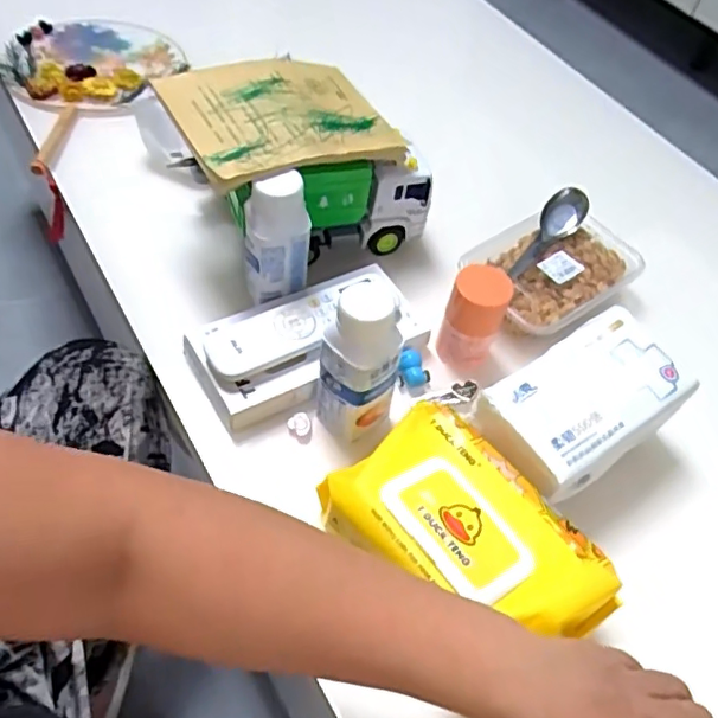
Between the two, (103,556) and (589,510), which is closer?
(103,556)

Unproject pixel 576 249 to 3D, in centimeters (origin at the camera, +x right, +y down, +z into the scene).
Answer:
(21.5, -10.8, 66.3)

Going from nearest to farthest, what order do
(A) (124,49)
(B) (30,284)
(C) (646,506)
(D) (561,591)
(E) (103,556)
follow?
(E) (103,556) → (D) (561,591) → (C) (646,506) → (A) (124,49) → (B) (30,284)

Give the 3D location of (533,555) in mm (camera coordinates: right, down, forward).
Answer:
(109, 122, 419)

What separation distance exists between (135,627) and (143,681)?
616 mm

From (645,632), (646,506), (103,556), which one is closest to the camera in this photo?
(103,556)

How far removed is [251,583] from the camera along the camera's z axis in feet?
0.95

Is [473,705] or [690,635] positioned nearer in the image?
[473,705]

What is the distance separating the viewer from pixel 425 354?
2.018ft

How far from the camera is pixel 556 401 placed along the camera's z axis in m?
0.48

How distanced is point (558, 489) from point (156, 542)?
0.938 feet

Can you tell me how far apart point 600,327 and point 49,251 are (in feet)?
3.19

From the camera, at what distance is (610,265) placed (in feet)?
2.14

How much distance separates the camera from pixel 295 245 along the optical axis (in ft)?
1.80

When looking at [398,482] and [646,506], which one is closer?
[398,482]

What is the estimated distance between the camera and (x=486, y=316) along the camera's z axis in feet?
1.90

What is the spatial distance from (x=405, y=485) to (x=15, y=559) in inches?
9.77

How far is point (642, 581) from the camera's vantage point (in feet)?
1.64

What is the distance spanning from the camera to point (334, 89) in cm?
61.7

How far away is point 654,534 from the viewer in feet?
1.72

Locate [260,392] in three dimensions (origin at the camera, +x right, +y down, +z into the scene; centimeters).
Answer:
(-7.8, 2.7, 53.0)

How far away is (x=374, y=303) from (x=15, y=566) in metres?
0.27

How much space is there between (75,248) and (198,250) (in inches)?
6.30
